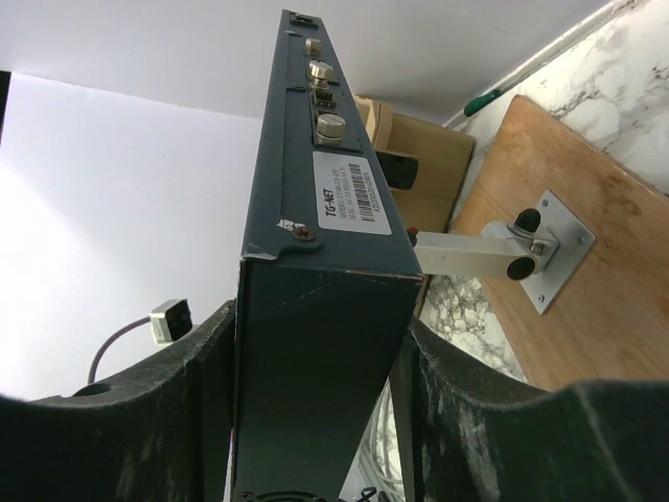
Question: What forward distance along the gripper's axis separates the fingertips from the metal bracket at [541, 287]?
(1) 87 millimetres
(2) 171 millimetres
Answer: 2

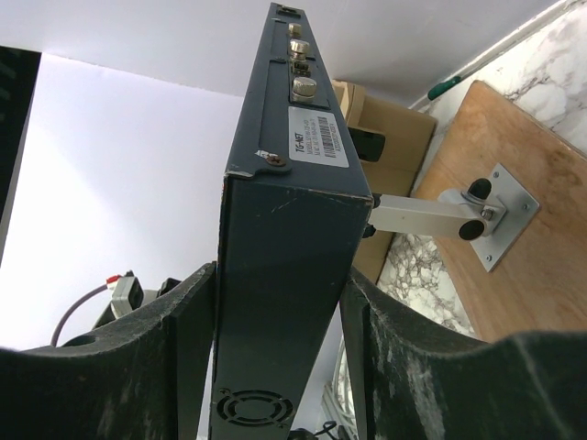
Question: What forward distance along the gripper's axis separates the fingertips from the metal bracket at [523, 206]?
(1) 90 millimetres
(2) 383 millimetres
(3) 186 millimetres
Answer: 3

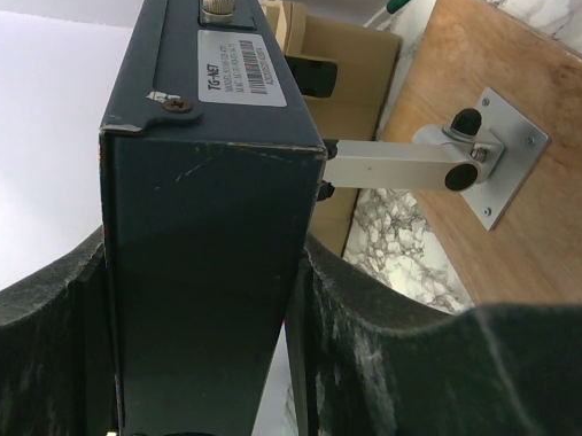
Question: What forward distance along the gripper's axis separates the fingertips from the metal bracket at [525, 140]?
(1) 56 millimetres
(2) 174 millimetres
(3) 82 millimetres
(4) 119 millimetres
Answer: 2

